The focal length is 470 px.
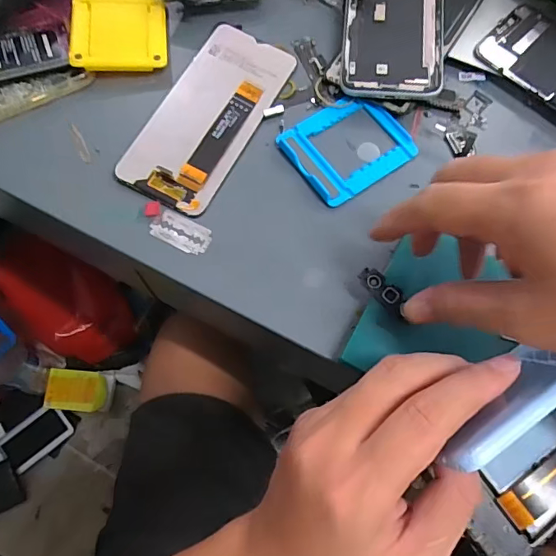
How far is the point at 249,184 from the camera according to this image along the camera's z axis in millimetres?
333

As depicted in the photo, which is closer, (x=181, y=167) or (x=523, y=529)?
(x=523, y=529)

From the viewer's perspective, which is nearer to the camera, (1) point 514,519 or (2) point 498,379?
(2) point 498,379

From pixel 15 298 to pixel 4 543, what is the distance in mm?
442

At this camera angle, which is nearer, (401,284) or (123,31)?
(401,284)

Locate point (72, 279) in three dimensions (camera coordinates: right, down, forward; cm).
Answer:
(-38.3, 0.2, 86.8)

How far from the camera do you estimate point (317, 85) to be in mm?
361

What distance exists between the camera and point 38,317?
2.785ft

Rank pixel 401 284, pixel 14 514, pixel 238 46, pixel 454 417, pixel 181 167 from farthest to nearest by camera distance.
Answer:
pixel 14 514 → pixel 238 46 → pixel 181 167 → pixel 401 284 → pixel 454 417

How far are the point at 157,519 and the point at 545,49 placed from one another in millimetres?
575

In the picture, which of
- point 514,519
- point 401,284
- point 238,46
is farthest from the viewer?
point 238,46

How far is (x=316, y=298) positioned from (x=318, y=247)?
36 mm

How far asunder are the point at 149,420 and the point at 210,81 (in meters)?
0.365

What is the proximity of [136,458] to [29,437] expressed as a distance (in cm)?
54.6

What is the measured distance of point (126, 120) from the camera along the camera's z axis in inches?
13.51

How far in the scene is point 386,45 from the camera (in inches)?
13.81

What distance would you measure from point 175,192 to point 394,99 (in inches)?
6.87

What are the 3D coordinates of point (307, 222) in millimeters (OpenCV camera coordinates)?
(20, -39, 325)

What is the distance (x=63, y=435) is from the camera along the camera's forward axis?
3.064 feet

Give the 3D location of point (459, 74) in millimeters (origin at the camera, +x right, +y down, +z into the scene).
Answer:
(143, -161, 368)

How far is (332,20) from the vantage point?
1.251 ft

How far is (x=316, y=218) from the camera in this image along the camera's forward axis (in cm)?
32.6

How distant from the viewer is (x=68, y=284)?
0.870 metres
